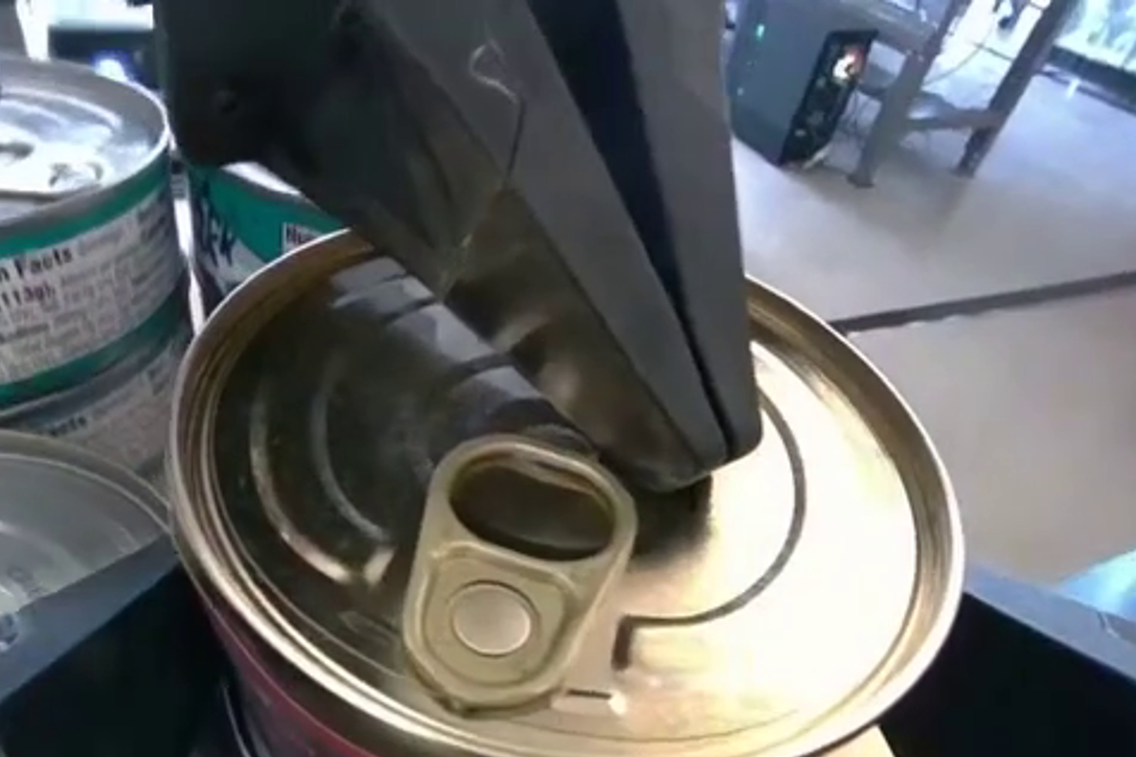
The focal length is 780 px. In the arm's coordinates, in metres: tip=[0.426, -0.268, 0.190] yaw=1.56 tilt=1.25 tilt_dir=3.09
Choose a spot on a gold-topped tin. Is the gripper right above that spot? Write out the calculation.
Gold-topped tin: pixel (550, 550)
Going straight down, the gripper lands at: (551, 563)
Offset right in the image: about -0.006 m
Offset up in the image: about -0.017 m
Image right, in the arm's axes = (cos(yaw), sin(yaw)) = (cos(1.56), sin(1.56)) = (0.011, 1.000)
Image up, in the arm's axes = (-sin(yaw), cos(yaw)) = (-1.000, 0.011)
Move = offset right * image right + offset up * image up = -0.006 * (0.011, 1.000) + (-0.017) * (-1.000, 0.011) = (0.017, -0.006) m
Target = tip + move = (0.426, -0.268) + (0.017, -0.006) = (0.443, -0.274) m
Distance to move = sqrt(0.017^2 + (-0.006)^2) = 0.018 m
Lined up (within 0.02 m)? 0.018 < 0.02, so yes
